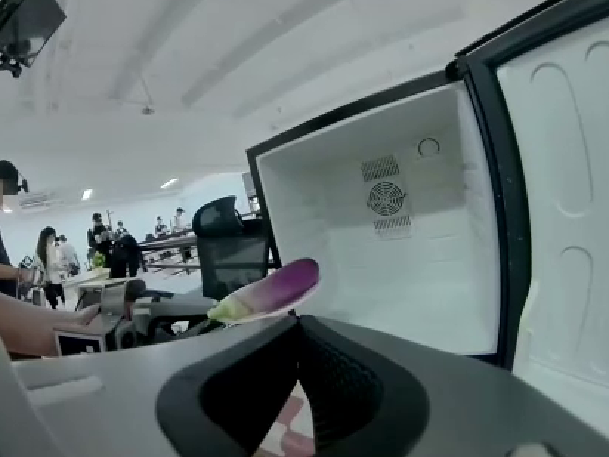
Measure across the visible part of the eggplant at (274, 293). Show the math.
Real size ≈ 13.7 cm
Edges: (220, 323), (320, 269)
Size in the image = √((320 - 220)² + (323 - 269)²) = 114 px
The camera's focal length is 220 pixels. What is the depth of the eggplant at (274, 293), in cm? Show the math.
Depth = focal length · real size / size in the image = 220 · 13.7 / 114 = 26.4 cm
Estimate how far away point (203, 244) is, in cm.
111.4
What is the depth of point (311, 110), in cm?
505.9
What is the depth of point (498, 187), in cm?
21.1
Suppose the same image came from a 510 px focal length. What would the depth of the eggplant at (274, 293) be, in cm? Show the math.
Depth = focal length · real size / size in the image = 510 · 13.7 / 114 = 61.3 cm
